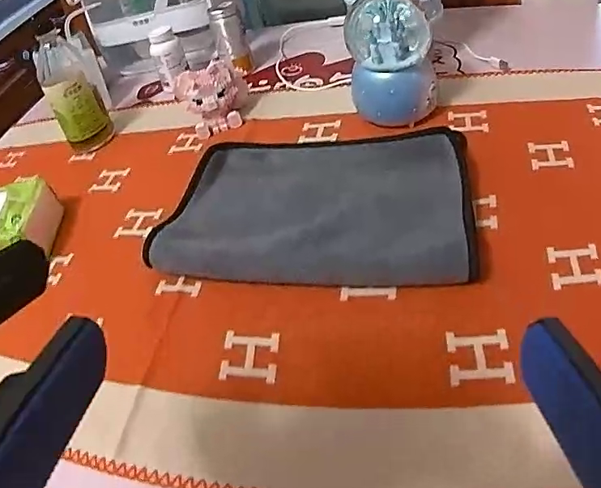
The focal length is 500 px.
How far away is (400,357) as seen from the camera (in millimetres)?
354

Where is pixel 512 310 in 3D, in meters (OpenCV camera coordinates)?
(0.162, 0.055, 0.357)

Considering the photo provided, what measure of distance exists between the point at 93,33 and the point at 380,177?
0.620 m

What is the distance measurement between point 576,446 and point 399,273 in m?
0.308

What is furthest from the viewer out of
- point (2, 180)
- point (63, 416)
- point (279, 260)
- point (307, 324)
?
point (2, 180)

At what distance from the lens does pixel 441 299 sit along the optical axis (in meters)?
0.380

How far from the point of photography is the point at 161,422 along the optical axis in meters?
0.354

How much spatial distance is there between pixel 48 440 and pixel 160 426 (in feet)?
0.940

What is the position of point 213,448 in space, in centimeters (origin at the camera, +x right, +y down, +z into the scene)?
(-6.2, 14.9, 33.3)

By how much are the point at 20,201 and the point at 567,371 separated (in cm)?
55.2

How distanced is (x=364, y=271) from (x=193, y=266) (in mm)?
153

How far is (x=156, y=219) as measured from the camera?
52.5cm

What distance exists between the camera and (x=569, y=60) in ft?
1.887

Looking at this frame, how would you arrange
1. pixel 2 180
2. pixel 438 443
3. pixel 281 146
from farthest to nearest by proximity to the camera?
pixel 2 180, pixel 281 146, pixel 438 443

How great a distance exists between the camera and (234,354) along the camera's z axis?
38.7 centimetres

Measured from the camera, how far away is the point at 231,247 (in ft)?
1.468

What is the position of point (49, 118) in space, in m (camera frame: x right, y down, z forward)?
(-0.451, -0.211, 0.785)

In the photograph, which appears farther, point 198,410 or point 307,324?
point 307,324

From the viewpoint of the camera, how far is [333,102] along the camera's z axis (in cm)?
61.9

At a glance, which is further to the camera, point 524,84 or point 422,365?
point 524,84

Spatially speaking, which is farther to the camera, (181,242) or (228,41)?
(228,41)

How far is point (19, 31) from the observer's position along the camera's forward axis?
1.579 metres

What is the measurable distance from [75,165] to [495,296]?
569 mm
